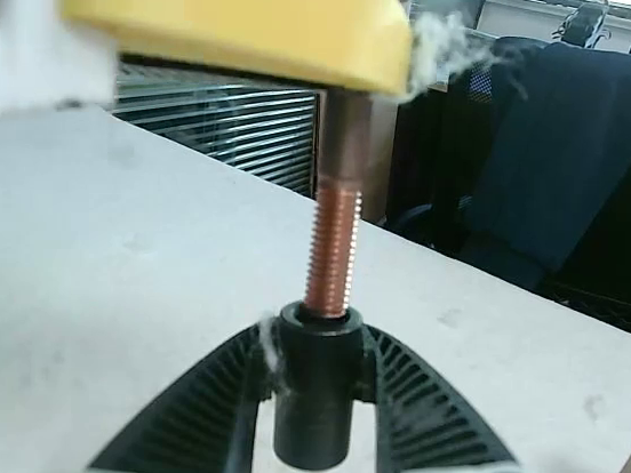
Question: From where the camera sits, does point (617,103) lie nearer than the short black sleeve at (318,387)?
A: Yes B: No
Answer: B

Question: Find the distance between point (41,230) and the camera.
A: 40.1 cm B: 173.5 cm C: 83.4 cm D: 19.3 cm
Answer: A

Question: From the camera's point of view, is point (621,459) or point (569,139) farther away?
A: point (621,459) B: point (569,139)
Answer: B

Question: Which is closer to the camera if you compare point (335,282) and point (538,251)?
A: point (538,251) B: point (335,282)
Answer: B

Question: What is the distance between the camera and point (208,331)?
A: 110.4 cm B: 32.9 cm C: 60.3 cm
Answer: B

